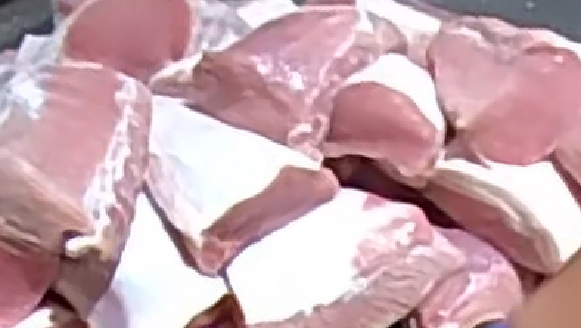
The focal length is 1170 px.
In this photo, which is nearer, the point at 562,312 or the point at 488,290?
the point at 562,312

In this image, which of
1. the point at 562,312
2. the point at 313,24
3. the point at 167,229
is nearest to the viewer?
the point at 562,312

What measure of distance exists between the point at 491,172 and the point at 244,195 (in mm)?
200

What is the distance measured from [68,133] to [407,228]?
0.263 meters

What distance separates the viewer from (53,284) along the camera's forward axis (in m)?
0.829

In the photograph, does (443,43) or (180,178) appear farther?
(443,43)

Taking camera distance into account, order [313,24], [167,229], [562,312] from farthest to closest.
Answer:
[313,24], [167,229], [562,312]

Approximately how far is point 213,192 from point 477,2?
852 mm

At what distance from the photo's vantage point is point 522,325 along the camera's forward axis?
0.420 metres

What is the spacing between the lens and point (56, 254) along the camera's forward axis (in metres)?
0.807

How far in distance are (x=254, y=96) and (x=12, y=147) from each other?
20.1 cm

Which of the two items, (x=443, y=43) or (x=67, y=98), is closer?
(x=67, y=98)

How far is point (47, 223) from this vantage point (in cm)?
79.4

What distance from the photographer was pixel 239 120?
0.928m

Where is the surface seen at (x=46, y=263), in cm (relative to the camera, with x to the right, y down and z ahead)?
(-16.8, 6.9, 81.3)

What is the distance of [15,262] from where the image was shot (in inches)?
31.82

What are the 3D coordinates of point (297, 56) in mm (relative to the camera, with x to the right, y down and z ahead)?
(6, -83, 926)

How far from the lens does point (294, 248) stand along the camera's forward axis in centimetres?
97.4

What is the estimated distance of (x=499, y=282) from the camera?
0.914 meters

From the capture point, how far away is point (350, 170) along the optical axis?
949mm

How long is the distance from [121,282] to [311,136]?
18.8 cm

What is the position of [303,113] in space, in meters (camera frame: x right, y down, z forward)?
(0.010, -0.039, 0.913)

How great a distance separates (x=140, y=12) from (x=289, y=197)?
259 millimetres
